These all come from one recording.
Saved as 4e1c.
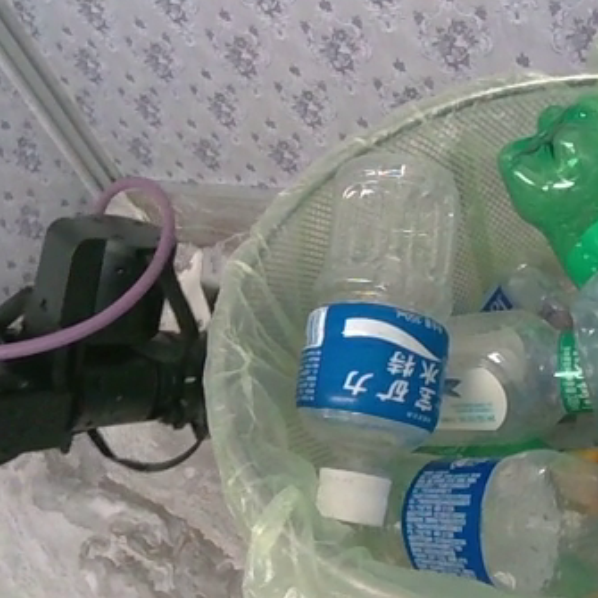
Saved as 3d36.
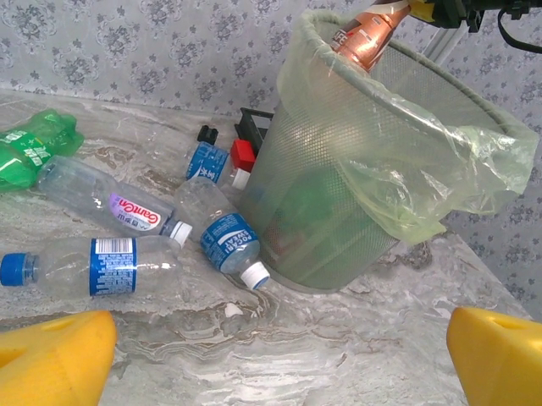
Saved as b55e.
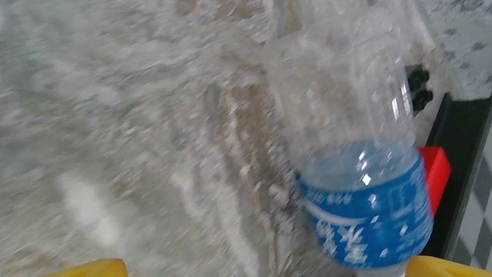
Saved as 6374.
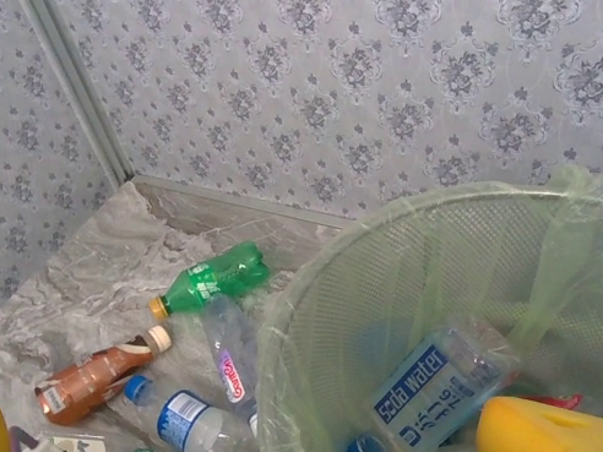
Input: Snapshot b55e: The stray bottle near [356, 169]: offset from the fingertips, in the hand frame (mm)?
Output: 42 right, 0 up and 63 forward
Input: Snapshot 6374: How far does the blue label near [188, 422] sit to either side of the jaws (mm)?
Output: 50 left
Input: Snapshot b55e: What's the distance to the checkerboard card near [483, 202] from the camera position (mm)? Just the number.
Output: 282
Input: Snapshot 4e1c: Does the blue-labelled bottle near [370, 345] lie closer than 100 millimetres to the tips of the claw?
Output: no
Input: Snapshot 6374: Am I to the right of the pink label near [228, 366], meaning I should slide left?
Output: yes
